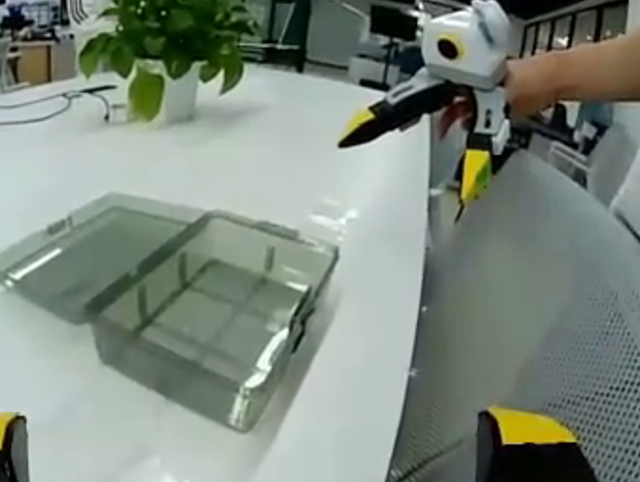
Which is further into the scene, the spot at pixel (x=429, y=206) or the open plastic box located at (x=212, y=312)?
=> the spot at pixel (x=429, y=206)
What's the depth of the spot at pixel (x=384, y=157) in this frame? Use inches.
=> 29.9 inches
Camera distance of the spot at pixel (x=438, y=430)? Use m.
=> 0.240 meters
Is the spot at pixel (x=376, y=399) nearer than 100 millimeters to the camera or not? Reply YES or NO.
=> NO
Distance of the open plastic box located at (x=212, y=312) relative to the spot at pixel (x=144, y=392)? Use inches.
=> 3.5 inches
